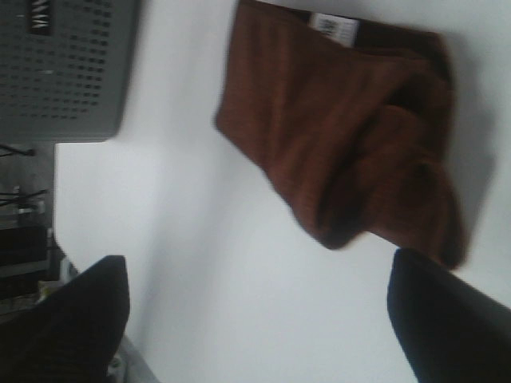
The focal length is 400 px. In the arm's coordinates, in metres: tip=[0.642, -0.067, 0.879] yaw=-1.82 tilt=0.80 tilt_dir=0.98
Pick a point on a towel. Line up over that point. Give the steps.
Towel: pixel (343, 144)
Where the gripper would land: (387, 229)
Error right in the picture ≈ -0.018 m
Error up in the picture ≈ 0.039 m
Picture right, in the arm's axes = (cos(yaw), sin(yaw)) = (cos(-1.82), sin(-1.82)) = (-0.247, -0.969)
Picture up, in the arm's axes = (-sin(yaw), cos(yaw)) = (0.969, -0.247)
Move = error right × picture right + error up × picture up = -0.018 × (-0.247, -0.969) + 0.039 × (0.969, -0.247) = (0.042, 0.008) m
Goal = tip + move = (0.642, -0.067) + (0.042, 0.008) = (0.684, -0.059) m
Distance to move = √(0.042² + 0.008²) = 0.043 m
Lined up to begin with (within 0.02 m)? 0.043 ≥ 0.02, so no
